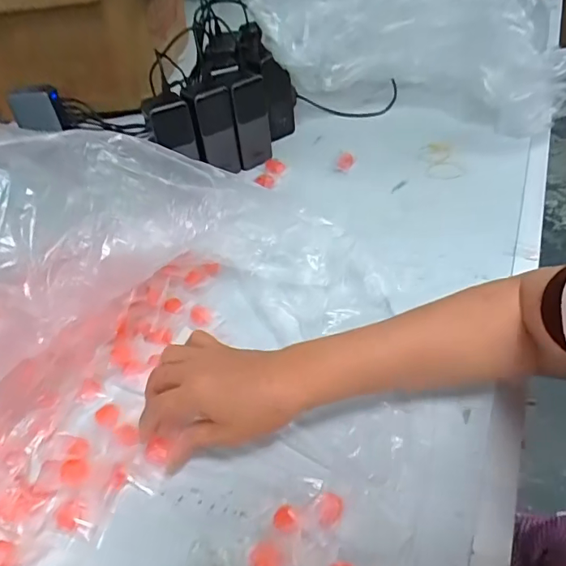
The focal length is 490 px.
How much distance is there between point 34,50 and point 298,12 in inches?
19.81

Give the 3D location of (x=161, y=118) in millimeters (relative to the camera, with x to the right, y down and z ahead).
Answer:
(-164, -222, 665)

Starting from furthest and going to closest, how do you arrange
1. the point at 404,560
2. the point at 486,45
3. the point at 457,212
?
the point at 486,45
the point at 457,212
the point at 404,560

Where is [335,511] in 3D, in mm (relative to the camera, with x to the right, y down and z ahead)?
(38, 164, 353)

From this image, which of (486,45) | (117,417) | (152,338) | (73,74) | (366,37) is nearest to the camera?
(117,417)

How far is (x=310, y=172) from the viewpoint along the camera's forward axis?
2.550 ft

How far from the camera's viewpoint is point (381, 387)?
38.1 centimetres

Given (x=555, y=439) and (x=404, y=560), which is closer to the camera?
(x=404, y=560)

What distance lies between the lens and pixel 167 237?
1.349 feet

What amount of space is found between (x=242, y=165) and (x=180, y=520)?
1.807 feet

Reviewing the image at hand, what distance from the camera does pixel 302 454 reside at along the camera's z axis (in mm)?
400

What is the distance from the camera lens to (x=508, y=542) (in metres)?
0.34

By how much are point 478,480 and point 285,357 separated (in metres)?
0.17

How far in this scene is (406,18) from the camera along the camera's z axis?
2.668 ft

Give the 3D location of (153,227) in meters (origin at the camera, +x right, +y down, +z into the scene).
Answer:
(-0.107, -0.046, 0.408)

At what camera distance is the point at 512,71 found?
0.75 metres

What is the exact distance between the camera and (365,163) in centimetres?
77.3

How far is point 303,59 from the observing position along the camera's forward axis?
0.78 meters

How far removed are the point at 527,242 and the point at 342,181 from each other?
27.5 cm

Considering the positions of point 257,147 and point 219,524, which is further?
point 257,147

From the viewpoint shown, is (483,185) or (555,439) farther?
(555,439)

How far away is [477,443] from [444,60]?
26.91 inches

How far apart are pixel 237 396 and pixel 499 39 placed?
2.294 feet
